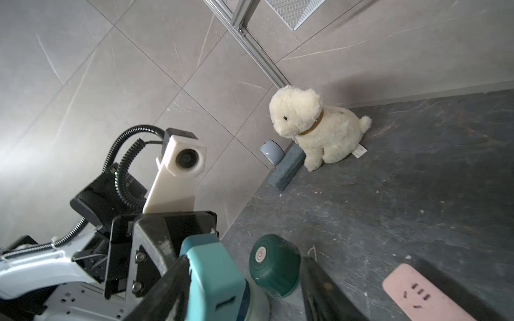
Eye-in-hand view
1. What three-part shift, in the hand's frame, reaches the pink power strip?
Move 7.9 inches right, 5.4 inches down and 2.1 inches forward.
